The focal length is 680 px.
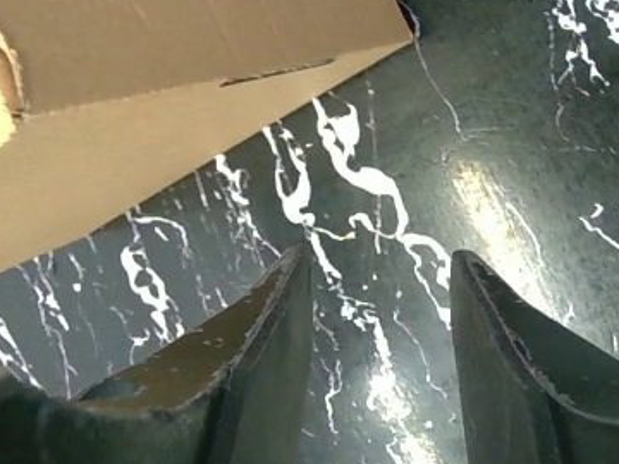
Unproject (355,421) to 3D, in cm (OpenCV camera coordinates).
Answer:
(2.5, 9.8, 35.7)

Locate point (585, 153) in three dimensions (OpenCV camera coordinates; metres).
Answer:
(0.110, -0.031, 0.257)

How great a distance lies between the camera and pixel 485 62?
0.27 meters

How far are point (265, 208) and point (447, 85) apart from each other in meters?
0.12

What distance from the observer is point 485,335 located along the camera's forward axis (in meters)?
0.10

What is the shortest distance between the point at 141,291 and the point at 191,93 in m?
0.26

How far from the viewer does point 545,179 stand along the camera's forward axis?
0.880 ft

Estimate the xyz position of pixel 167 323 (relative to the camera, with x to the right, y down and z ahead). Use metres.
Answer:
(-0.083, 0.054, 0.418)

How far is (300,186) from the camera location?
1.110ft

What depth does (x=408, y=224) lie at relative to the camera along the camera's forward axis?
310mm

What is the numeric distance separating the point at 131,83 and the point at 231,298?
23.6cm

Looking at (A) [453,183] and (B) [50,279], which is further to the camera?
(B) [50,279]

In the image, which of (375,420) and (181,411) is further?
(375,420)

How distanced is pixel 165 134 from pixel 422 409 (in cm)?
19.1

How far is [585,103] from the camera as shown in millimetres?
251

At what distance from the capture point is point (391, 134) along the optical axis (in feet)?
0.99

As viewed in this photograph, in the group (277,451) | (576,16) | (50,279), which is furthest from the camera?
(50,279)

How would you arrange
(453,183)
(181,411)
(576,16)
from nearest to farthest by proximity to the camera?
(181,411) → (576,16) → (453,183)

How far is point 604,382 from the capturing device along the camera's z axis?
0.07m

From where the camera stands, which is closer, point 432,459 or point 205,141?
point 205,141

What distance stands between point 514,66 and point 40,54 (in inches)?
7.34

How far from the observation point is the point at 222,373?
85 mm

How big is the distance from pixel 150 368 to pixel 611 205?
220 mm
